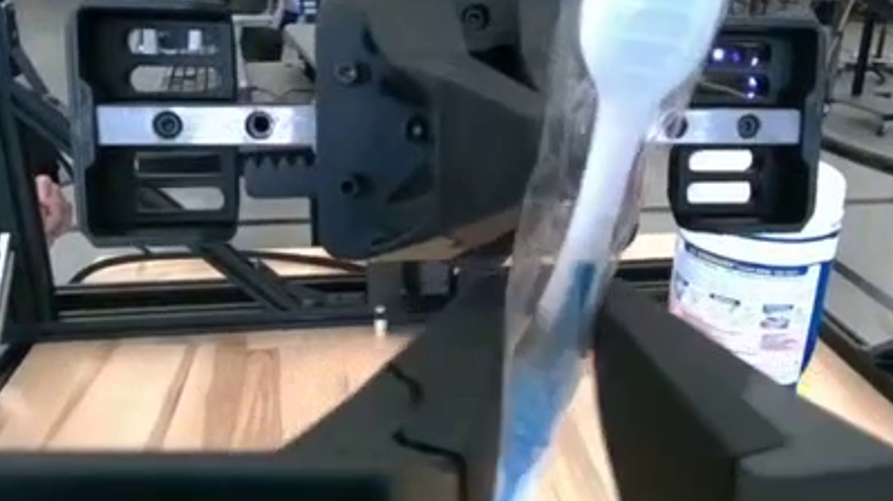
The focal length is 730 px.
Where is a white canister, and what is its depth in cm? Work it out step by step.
Location: (750, 278)
Endpoints: (676, 245), (826, 279)
Size in pixels = √((826 − 676)² + (279 − 245)²) = 154 px
Physical size ≈ 10.0 cm
Distance = focal length × physical size ÷ size in pixels = 730 × 10.0 ÷ 154 = 47.4 cm
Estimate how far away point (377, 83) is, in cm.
15.7
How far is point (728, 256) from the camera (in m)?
0.486
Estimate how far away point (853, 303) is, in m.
2.664
